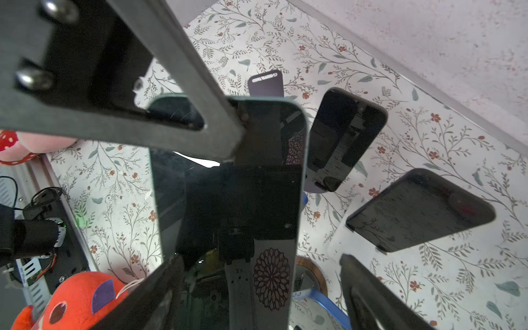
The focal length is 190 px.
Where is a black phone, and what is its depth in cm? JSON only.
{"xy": [424, 209], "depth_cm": 19.1}
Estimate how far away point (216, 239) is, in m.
0.10
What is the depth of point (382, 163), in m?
0.35
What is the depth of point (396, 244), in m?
0.24
